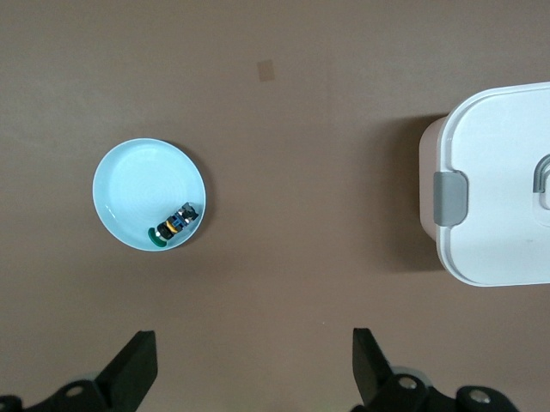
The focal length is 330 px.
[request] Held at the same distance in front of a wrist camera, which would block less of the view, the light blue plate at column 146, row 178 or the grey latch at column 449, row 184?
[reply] The grey latch
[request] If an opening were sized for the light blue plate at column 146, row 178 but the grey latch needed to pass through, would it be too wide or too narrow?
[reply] Too wide
